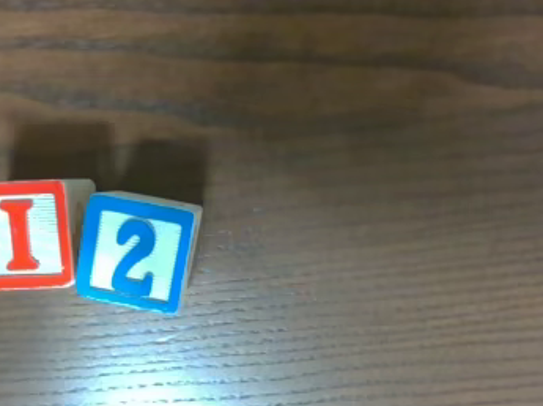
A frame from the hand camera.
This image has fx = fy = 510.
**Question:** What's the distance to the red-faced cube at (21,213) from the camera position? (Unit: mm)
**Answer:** 139 millimeters.

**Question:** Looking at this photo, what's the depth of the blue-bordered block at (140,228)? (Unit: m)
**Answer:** 0.14 meters.

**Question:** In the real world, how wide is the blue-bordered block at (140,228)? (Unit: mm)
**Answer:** 30 millimeters.

